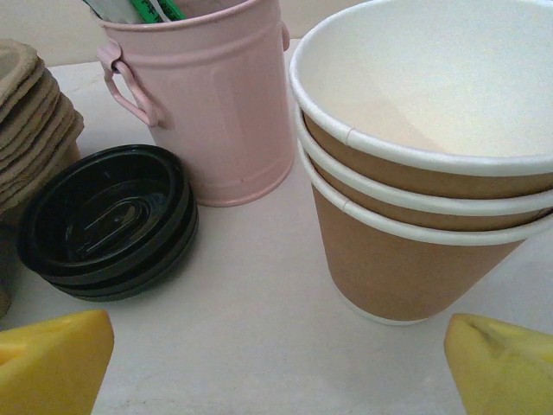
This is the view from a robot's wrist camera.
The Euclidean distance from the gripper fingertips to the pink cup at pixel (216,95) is 117 mm.
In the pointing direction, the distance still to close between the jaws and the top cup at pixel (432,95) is 71 mm.
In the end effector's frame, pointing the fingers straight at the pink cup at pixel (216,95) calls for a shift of 31 mm left and 47 mm up.
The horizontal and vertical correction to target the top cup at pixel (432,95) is 60 mm right and 52 mm up.
